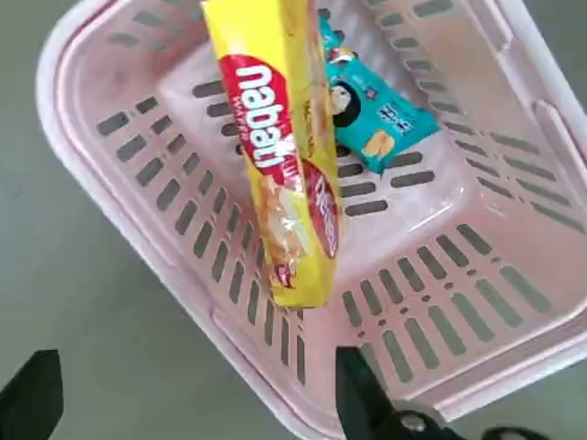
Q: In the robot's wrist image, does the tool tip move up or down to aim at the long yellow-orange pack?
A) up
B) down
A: A)
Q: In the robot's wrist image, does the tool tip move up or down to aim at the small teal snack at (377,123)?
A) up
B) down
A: A)
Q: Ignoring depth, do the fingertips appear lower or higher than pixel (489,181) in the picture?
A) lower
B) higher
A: A)
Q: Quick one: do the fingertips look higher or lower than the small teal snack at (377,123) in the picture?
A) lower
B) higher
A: A)
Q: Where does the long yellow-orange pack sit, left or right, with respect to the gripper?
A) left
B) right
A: B)
